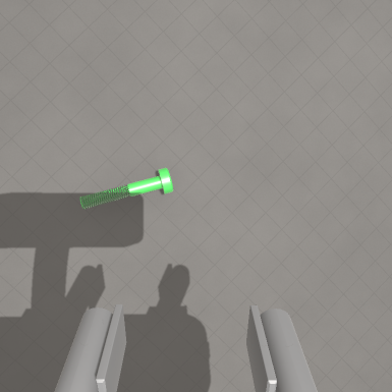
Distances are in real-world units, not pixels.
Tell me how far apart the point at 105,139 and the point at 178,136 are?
0.147ft

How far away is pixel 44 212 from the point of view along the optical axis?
0.20 meters

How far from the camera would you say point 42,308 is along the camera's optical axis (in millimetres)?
204

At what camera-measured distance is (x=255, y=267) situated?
22.3 cm

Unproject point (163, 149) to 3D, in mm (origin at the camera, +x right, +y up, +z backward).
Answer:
(-20, 29, -210)

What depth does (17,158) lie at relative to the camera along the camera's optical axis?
0.648 ft

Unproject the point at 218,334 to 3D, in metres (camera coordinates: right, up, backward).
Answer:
(0.014, -0.090, -0.221)

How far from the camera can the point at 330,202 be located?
22.9cm

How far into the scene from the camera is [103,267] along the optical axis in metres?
0.21

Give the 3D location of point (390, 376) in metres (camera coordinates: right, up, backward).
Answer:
(0.135, -0.126, -0.242)

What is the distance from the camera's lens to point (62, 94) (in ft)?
0.66

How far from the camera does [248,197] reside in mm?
220

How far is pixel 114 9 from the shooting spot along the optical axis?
202 millimetres
